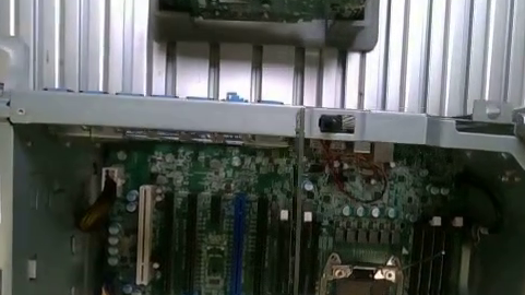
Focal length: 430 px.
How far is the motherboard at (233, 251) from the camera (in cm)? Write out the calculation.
Actual span: about 27.4 cm
Opposite edges: (105, 252), (409, 250)
Span in the image = sqrt((409 - 105)^2 + (252 - 250)^2) = 304 px
Depth = focal length * actual span / span in the image = 430 * 27.4 / 304 = 38.8 cm
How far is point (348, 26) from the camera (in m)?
0.378
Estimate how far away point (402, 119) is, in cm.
23.4
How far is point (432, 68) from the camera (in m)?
0.405
